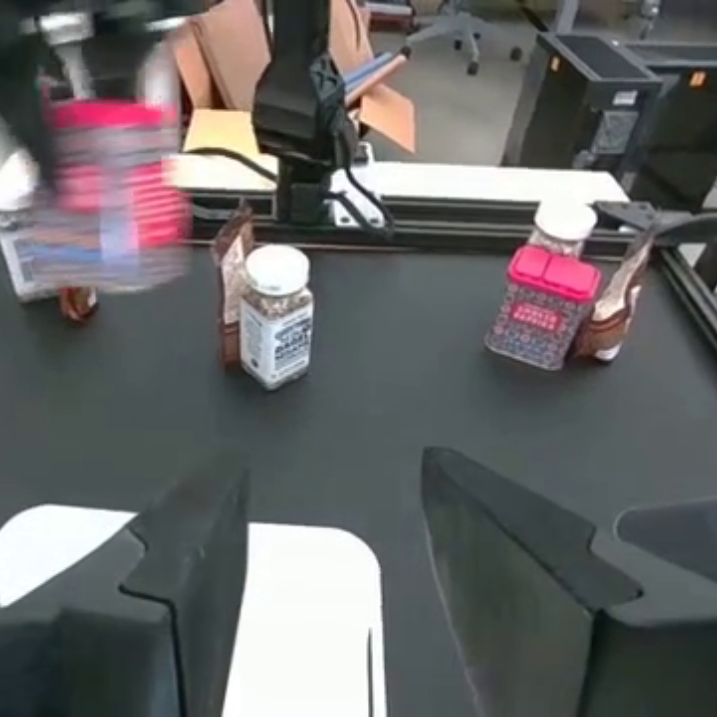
[request] In the photo, do the fingertips sit to the right or to the left of the jar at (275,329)?
[reply] Right
[request] Should the gripper move to the right or to the left in order to line up with the white cap at (275,261)?
[reply] Left
